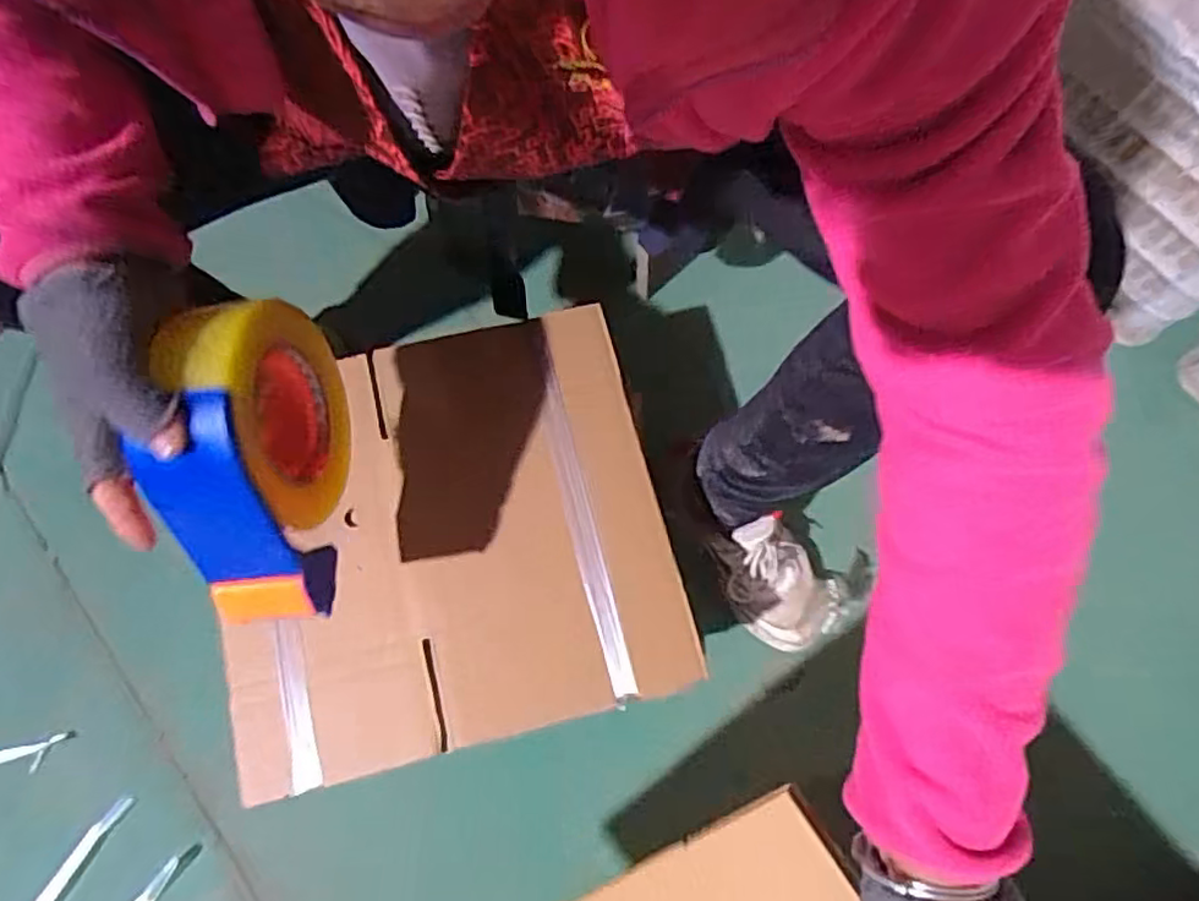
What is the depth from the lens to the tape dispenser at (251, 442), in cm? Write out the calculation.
Edge pixels: (237, 301), (237, 622)
Real size across the line of sight ≈ 17.7 cm
Size in pixels = 622 - 301 = 321 px
Focal length ≈ 730 px
Distance from the camera = focal length · real size / size in pixels = 730 · 17.7 / 321 = 40.3 cm
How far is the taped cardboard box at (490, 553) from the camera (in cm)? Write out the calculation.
Edge pixels: (218, 632), (658, 512)
Real size across the line of sight ≈ 35.2 cm
Size in pixels = √((658 - 218)² + (632 - 512)²) = 456 px
Distance from the camera = focal length · real size / size in pixels = 730 · 35.2 / 456 = 56.4 cm
